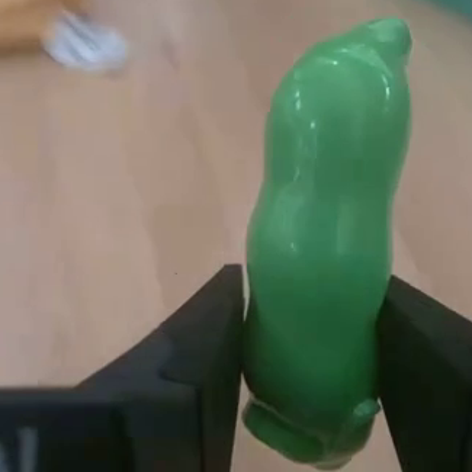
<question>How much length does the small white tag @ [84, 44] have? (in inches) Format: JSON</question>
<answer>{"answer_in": 2.1}</answer>
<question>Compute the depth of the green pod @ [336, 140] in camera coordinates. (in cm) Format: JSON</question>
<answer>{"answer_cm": 7.7}</answer>
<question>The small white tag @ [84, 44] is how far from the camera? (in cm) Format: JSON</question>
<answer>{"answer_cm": 33.4}</answer>
